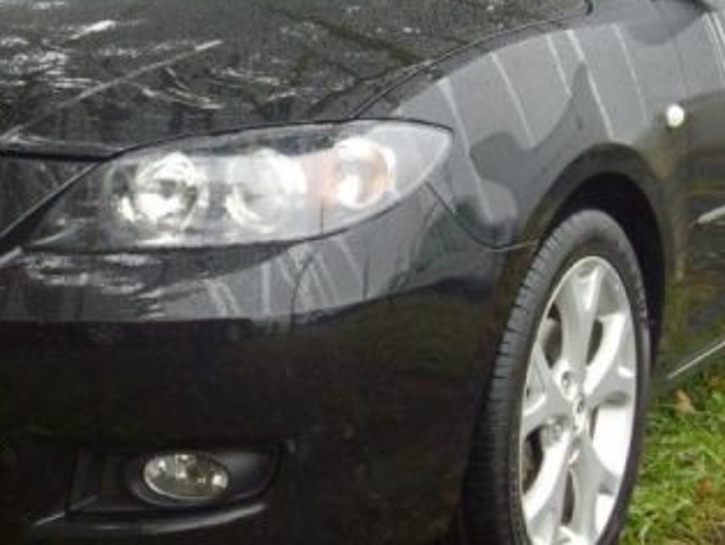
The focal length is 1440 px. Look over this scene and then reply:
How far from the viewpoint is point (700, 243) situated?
306cm

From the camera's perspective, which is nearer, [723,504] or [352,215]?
[352,215]

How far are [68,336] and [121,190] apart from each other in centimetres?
22

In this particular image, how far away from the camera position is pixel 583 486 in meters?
2.72

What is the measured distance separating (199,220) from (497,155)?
528 millimetres

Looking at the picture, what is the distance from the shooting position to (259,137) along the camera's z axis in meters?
2.07

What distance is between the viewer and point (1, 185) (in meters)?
2.01

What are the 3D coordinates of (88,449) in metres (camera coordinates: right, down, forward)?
(-0.39, 0.25, 2.03)

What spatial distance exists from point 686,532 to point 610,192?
2.64 ft

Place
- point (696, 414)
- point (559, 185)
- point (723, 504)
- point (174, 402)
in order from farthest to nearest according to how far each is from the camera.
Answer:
point (696, 414) → point (723, 504) → point (559, 185) → point (174, 402)

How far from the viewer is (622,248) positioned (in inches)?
106

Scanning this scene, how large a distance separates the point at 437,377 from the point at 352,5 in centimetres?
79

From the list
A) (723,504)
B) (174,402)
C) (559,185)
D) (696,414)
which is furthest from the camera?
(696,414)

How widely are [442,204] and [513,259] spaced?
0.63ft

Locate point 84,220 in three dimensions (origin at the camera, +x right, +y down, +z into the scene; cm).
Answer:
(-39, -7, 199)

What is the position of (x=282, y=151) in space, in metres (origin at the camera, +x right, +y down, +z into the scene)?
(-0.11, -0.17, 2.06)

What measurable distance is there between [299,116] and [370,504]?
22.9 inches

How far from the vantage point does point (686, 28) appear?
304 cm

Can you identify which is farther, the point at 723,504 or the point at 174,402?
the point at 723,504

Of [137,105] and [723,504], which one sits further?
[723,504]

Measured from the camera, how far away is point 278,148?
206cm

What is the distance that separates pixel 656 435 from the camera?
12.2 ft

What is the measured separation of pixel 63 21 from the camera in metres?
2.51
